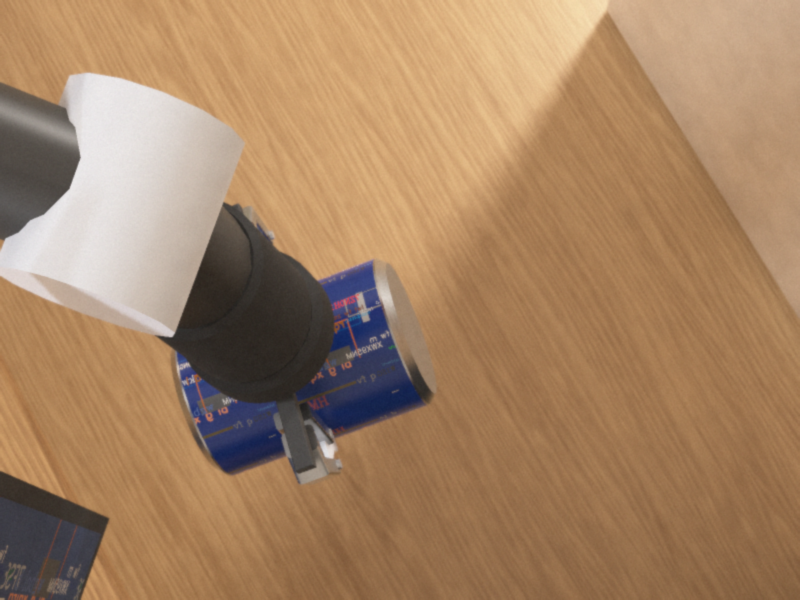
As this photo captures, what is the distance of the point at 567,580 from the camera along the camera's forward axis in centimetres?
180.4

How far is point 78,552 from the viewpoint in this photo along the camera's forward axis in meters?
0.85

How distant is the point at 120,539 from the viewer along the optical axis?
1.82 m

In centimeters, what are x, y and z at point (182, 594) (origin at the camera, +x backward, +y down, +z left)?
(-180.5, 30.0, 22.1)

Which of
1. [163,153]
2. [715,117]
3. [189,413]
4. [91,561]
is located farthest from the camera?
[715,117]

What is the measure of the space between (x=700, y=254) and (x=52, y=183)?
1.34 metres

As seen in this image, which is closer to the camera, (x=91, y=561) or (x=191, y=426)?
(x=191, y=426)

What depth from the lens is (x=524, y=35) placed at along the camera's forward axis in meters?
1.92

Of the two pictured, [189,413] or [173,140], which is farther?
[189,413]

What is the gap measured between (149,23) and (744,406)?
0.76m

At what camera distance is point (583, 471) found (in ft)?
5.99

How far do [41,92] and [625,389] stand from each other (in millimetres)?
700

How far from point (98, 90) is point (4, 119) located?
3.4cm

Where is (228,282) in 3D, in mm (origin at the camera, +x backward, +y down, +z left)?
(-677, -7, 65)

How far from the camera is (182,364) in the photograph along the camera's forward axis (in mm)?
826

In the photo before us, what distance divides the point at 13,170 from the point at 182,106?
6.1cm

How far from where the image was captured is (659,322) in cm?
185.5

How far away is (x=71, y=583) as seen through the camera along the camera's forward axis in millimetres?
858

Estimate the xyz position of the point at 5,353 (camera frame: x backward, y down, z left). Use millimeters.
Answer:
(-1855, 56, 413)

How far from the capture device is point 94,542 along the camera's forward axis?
0.88 m

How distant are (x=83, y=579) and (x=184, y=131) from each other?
34.7cm

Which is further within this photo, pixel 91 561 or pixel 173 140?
pixel 91 561

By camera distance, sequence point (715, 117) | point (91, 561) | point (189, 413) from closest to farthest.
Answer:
point (189, 413)
point (91, 561)
point (715, 117)
